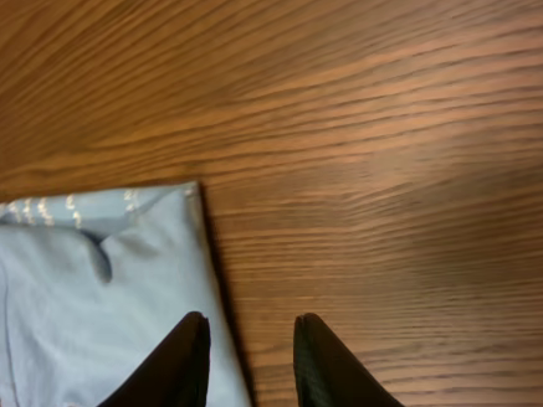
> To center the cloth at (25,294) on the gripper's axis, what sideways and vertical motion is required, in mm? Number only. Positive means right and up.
(-193, -155)
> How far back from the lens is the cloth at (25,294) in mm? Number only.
342
